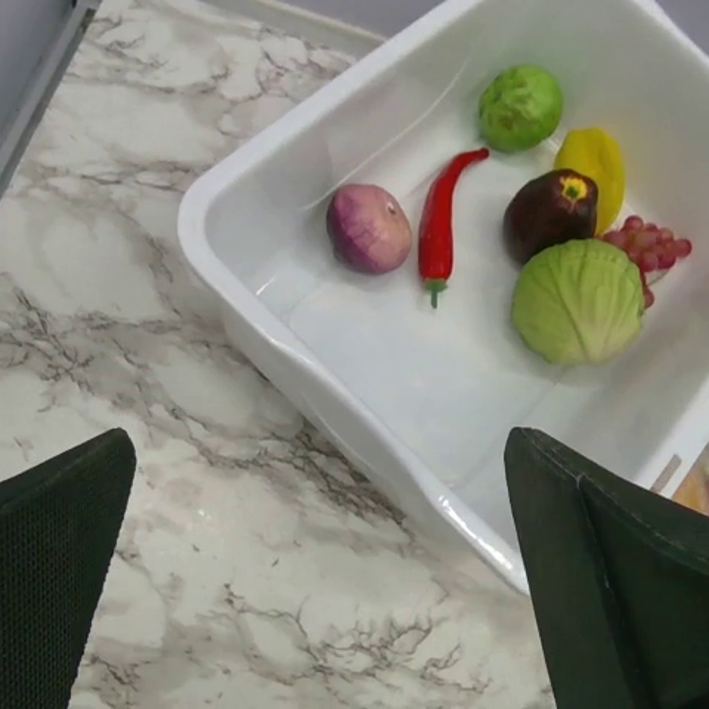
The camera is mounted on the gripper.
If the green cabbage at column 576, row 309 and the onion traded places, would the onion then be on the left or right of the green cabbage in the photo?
right
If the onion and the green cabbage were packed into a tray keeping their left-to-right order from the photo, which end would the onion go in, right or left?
left
